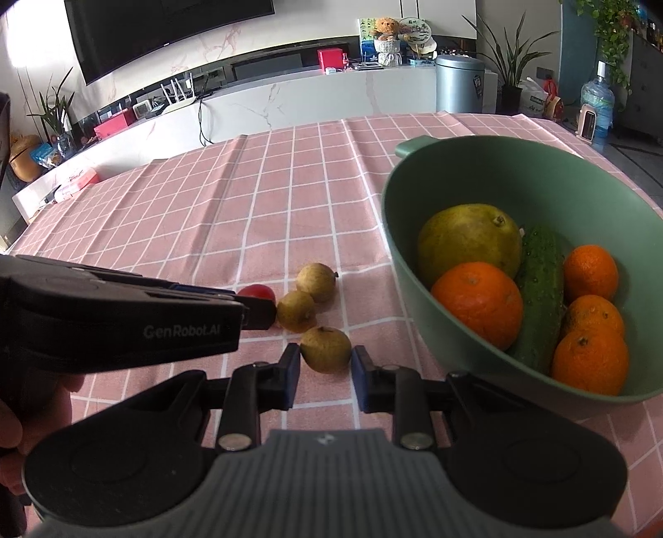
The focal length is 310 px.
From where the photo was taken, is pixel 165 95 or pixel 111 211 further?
pixel 165 95

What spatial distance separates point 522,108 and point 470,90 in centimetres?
69.3

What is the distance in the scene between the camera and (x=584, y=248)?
0.152m

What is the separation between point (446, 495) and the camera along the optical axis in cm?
4.0

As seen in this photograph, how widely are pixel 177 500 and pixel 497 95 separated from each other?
83.32 inches

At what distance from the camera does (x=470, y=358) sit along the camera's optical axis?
0.092 meters

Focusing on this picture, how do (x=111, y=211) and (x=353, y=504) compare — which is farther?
(x=111, y=211)

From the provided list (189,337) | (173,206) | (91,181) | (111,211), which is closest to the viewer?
(189,337)

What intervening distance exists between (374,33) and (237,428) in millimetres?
1871

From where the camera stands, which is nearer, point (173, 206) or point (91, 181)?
point (173, 206)

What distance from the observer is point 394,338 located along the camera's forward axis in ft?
0.585

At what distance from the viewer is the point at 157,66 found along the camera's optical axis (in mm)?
1292

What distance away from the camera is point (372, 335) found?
182 mm

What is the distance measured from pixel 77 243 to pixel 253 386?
421 mm

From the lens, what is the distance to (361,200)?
0.933 feet

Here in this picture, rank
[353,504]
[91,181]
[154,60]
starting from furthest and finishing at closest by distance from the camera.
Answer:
[91,181] > [154,60] > [353,504]

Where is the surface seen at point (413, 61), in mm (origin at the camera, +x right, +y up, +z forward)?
(474, 1203, 1360)

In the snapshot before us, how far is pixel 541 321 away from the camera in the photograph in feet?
0.403

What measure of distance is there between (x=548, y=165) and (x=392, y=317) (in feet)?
0.544

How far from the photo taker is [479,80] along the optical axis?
111.5 cm

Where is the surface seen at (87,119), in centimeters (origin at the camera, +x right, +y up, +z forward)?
(-164.2, 109.0, 142.8)

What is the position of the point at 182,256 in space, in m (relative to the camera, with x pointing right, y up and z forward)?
(-0.131, 0.020, 0.259)

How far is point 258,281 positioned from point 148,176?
357 mm
